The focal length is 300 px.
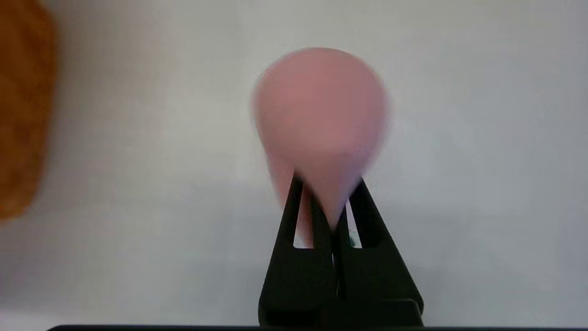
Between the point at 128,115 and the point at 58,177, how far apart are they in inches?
2.58

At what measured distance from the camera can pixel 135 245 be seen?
0.670 feet

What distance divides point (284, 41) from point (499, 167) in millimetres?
206

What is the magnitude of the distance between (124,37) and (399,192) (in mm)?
234

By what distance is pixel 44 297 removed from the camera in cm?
19.5

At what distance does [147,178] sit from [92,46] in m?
0.103

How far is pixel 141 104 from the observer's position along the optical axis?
206 millimetres

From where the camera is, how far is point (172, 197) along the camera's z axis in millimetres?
208

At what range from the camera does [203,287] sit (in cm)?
21.1

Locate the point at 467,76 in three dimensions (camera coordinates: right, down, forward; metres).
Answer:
(0.170, -0.084, 0.239)

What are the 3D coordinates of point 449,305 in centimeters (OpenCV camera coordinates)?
(14.9, 10.6, 23.1)

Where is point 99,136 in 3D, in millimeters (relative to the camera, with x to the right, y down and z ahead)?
(-118, -27, 202)

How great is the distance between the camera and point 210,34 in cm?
21.4

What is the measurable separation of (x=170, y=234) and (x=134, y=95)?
0.334ft

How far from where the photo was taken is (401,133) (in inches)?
9.02

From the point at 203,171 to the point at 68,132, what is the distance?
0.100 m

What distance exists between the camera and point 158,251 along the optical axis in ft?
0.677

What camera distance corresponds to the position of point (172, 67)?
20.9 centimetres
